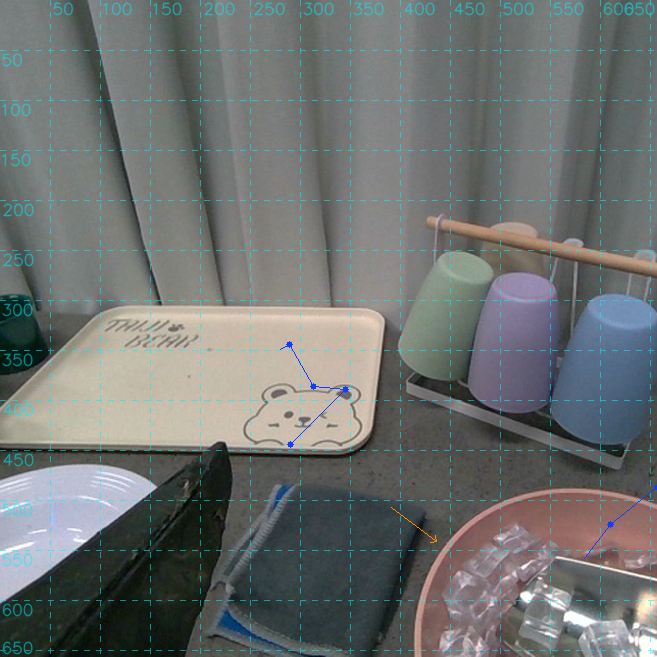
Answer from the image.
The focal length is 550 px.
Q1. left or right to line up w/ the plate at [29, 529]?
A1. left

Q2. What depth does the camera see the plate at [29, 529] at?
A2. 0.42m

